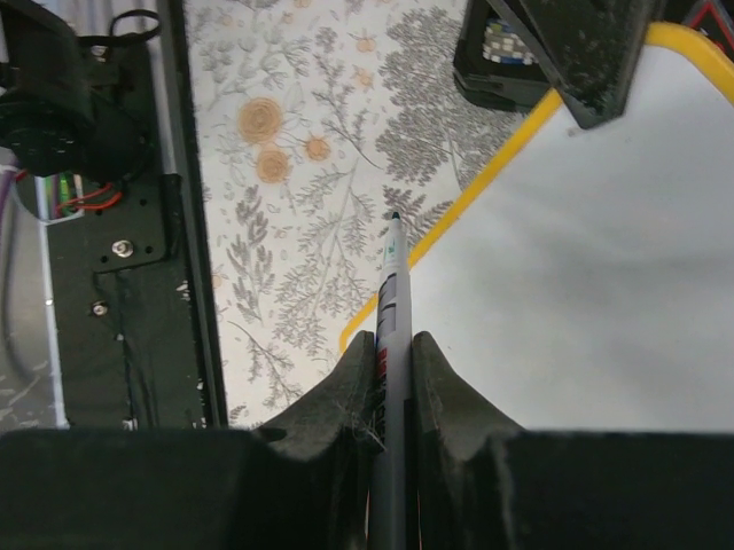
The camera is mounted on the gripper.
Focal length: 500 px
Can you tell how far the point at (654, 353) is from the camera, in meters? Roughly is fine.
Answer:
~0.18m
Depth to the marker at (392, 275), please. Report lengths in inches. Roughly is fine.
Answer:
~6in
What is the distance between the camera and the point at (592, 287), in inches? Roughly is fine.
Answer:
~7in
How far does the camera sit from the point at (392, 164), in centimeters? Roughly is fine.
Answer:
~39cm
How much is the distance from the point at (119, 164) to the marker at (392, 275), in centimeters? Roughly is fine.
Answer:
~33cm
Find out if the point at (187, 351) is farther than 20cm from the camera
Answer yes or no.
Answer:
yes
